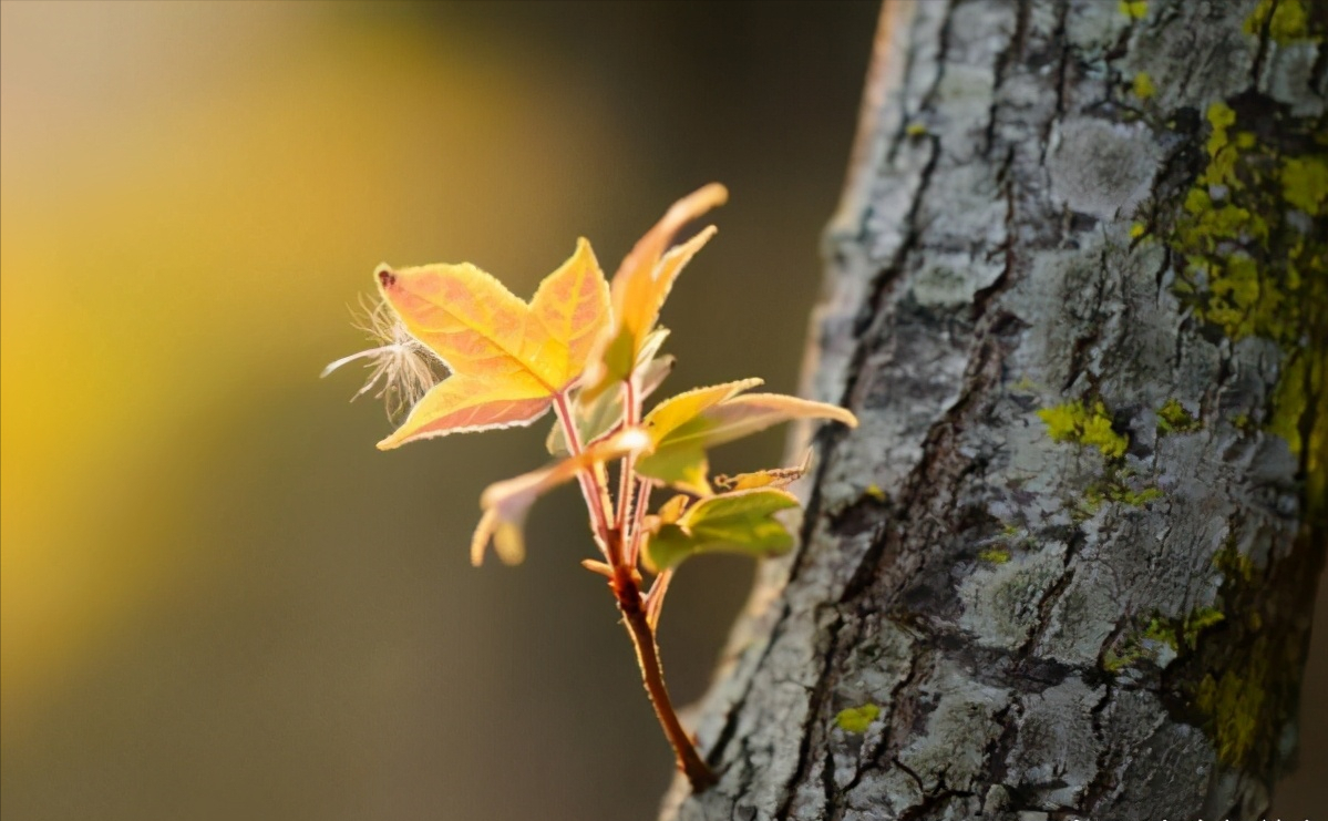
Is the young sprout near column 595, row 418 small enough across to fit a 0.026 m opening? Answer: no
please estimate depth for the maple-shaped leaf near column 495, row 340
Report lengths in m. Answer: 0.18 m
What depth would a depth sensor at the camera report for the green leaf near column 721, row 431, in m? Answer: 0.17 m
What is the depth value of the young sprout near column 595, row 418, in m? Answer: 0.19 m
